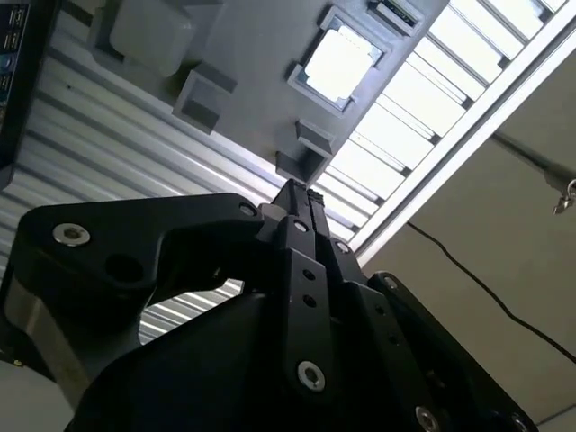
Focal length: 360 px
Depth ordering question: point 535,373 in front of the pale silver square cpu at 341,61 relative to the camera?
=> Nope
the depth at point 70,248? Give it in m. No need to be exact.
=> 0.07 m
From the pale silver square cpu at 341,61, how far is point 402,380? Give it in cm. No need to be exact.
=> 25 cm
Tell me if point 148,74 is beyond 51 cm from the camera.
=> Nope
